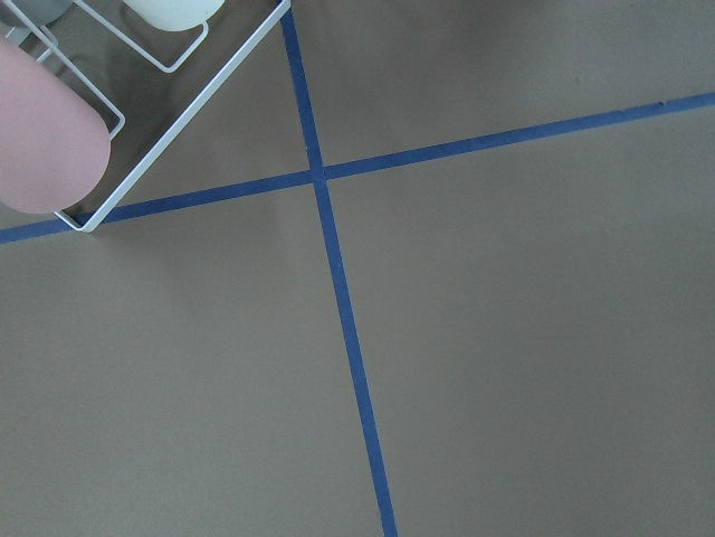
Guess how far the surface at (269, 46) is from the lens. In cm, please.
Approximately 37.8 centimeters.

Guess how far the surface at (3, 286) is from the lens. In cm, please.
Approximately 37.0 centimeters.

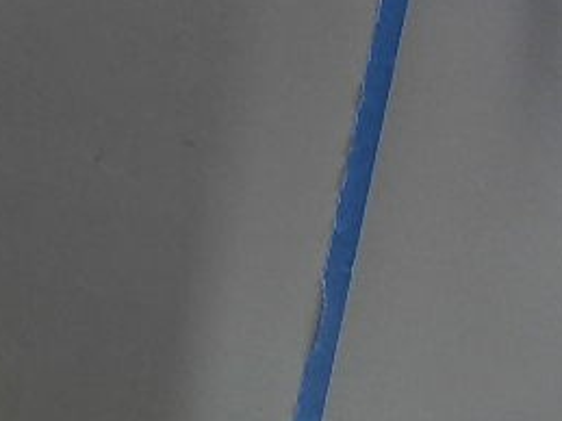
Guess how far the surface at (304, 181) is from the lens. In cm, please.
Approximately 36.6 centimeters.

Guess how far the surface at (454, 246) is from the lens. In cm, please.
Approximately 36.5 centimeters.

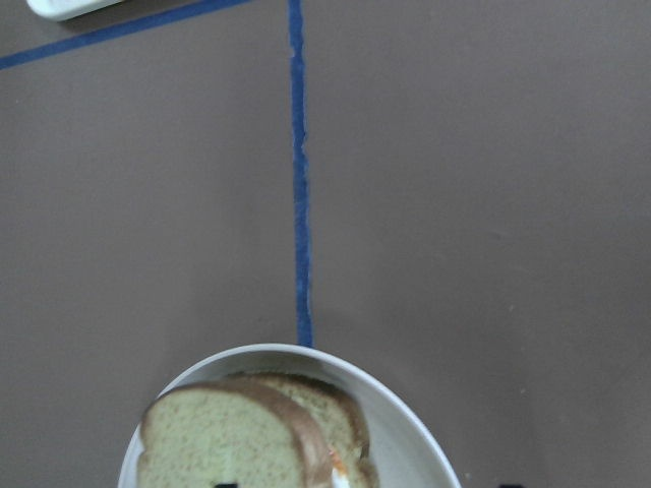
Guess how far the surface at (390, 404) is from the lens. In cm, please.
Approximately 24.5 centimeters.

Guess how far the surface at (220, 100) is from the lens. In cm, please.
Approximately 30.5 centimeters.

